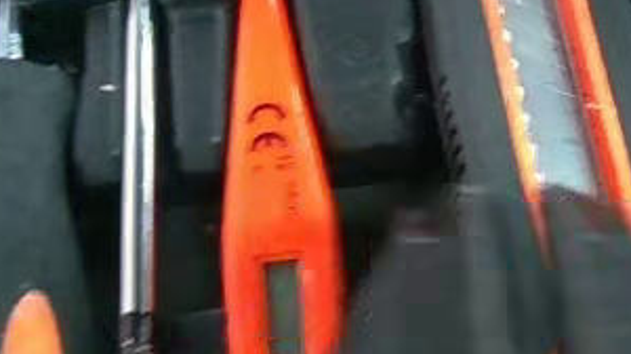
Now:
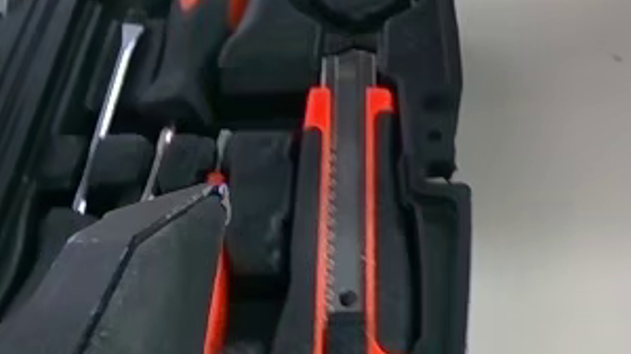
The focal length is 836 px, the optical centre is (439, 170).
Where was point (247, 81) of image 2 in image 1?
out of view
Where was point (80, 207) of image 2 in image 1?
[14, 52]
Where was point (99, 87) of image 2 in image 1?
out of view
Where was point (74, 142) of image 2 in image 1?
out of view
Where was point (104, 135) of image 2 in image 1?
out of view
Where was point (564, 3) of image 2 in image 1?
out of view
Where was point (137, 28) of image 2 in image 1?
out of view
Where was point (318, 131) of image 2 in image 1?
out of view
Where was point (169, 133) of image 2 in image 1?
out of view
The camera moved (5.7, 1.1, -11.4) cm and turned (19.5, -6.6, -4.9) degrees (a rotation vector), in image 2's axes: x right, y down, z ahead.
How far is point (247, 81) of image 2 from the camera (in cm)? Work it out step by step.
Match in image 1: out of view, so can't triangulate
Depth by eye ~ 28.4 cm
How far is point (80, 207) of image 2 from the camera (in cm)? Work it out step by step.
Match in image 1: (14, 52)
Lens distortion: small
With the camera's turn undone = (14, 52) rotated by (-19.5, 6.6, 4.9) degrees = (127, 308)
Shift in y = 308 - 207 = 101 px
Pixels from centre = 308 - 170 = 138 px
Depth = (focal length * move down - pixels from centre * move ahead) / shift = (836 * 1.1 - 138 * (-11.4)) / 101 = (919.6 - (-1573.2)) / 101 = 2492.8 / 101 = 24.7 cm
